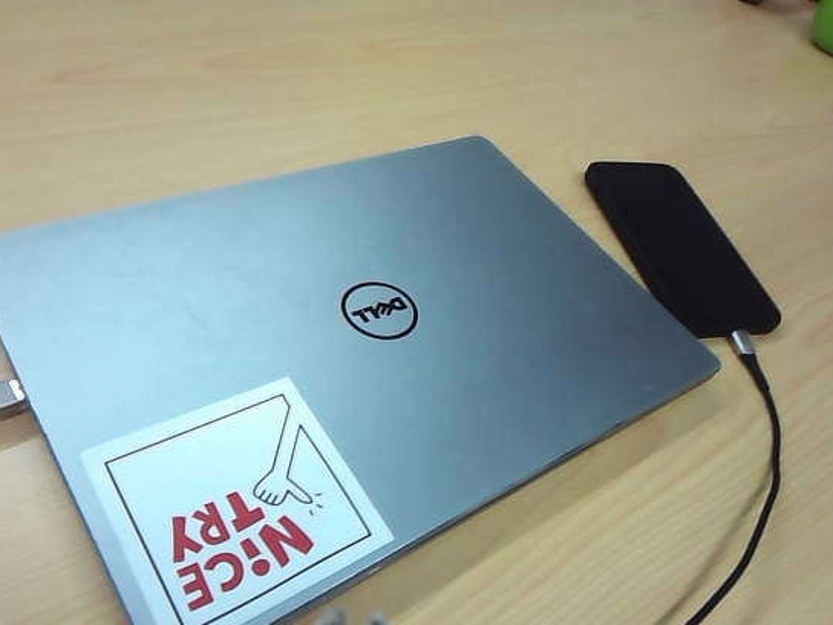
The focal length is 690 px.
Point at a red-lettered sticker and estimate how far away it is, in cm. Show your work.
Location: (235, 506)
Opposite edges: (126, 557), (335, 452)
Apparent span = √((335 − 126)² + (557 − 452)²) = 234 px
Physical span ≈ 8.9 cm
Depth = focal length × physical span / apparent span = 690 × 8.9 / 234 = 26.2 cm
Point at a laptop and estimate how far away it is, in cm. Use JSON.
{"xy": [287, 374], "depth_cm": 31.8}
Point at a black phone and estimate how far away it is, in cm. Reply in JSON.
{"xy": [691, 267], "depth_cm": 46.1}
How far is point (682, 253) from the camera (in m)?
0.467
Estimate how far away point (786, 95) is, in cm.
70.5
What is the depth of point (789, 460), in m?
0.384
